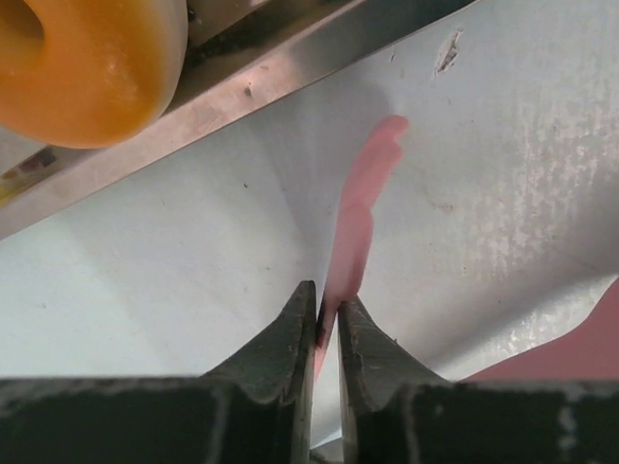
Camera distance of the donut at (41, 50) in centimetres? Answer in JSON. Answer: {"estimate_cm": 10.2}
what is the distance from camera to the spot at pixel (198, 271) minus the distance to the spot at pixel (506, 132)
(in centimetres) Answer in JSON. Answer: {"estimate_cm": 7.5}
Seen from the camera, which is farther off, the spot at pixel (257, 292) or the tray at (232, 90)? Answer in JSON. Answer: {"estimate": "spot at pixel (257, 292)"}
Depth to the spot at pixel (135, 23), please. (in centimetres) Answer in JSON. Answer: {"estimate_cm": 9.3}
